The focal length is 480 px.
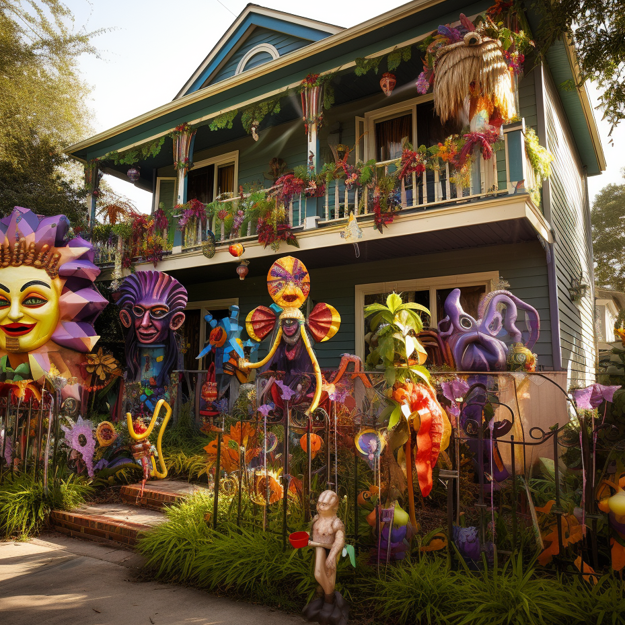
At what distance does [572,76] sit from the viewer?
30.4 ft

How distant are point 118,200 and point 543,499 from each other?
1072 cm

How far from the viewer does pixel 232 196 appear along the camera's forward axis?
10619 millimetres

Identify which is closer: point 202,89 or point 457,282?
point 457,282

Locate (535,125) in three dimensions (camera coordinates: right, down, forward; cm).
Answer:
(357, -300, 775)

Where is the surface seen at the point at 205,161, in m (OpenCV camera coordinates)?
(-2.69, -3.78, 11.94)

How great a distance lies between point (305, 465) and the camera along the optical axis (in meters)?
5.06

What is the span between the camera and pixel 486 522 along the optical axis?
148 inches

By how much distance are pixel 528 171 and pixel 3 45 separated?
15.9 meters

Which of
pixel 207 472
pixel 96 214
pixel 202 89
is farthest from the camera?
pixel 96 214

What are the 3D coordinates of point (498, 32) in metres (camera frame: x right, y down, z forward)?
(2.45, -3.69, 6.34)

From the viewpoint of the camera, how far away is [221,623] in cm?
316

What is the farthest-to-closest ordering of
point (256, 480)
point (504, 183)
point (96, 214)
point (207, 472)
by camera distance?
point (96, 214), point (504, 183), point (207, 472), point (256, 480)

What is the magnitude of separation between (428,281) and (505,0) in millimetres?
4293

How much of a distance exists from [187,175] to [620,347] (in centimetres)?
998

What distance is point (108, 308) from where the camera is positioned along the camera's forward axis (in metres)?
12.3

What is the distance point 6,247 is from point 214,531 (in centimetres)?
564

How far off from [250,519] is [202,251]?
6209mm

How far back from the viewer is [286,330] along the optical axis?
217 inches

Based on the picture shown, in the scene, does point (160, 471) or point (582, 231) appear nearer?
point (160, 471)

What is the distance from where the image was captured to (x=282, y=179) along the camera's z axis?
8.32 metres

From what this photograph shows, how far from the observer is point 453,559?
339 centimetres

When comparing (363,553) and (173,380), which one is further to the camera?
(173,380)
